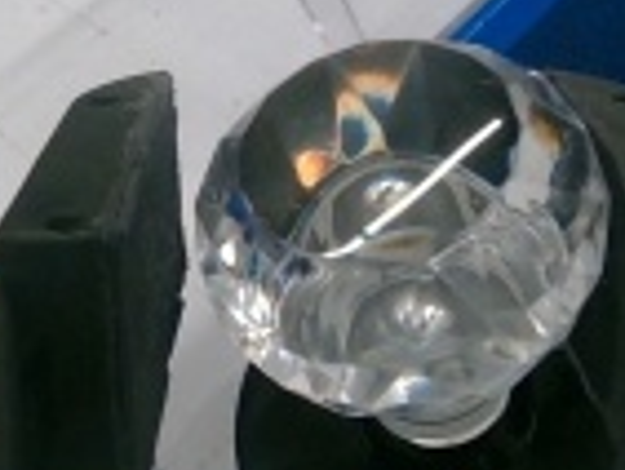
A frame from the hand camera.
Input: i need the depth for point column 50, row 33
Round it. Answer in a sentence.
Output: Looking through the camera, point column 50, row 33 is about 8 inches away.
Input: What's farther from the viewpoint: point column 15, row 263 or point column 42, row 77? Answer in a sentence.
Output: For point column 15, row 263 versus point column 42, row 77, the deeper object is point column 42, row 77.
Input: Please tell me whether point column 334, row 2 or point column 19, row 308 is farther from the camera. Answer in a sentence.
Output: Between point column 19, row 308 and point column 334, row 2, the one that lies farther from the camera is point column 334, row 2.
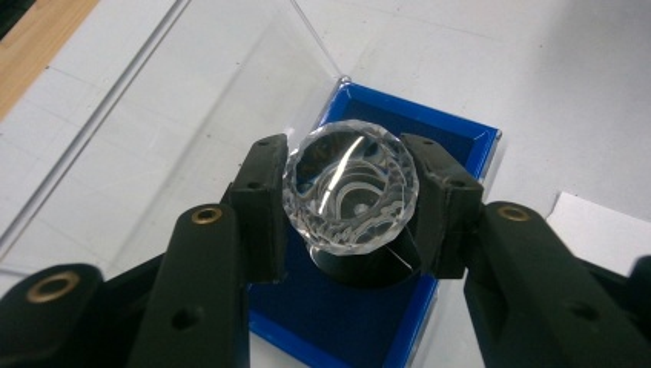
Input: i need the depth for point column 109, row 123
Round it. Answer in a sentence.
Output: Looking through the camera, point column 109, row 123 is about 9 inches away.
Input: What's farther from the viewpoint: point column 49, row 157 or point column 112, row 250? Answer in a sentence.
Output: For point column 49, row 157 versus point column 112, row 250, the deeper object is point column 49, row 157.
Input: Please tell me whether point column 60, row 94 or point column 516, row 20 is farther from the camera. Answer in a sentence.
Output: Between point column 516, row 20 and point column 60, row 94, the one that lies farther from the camera is point column 60, row 94.
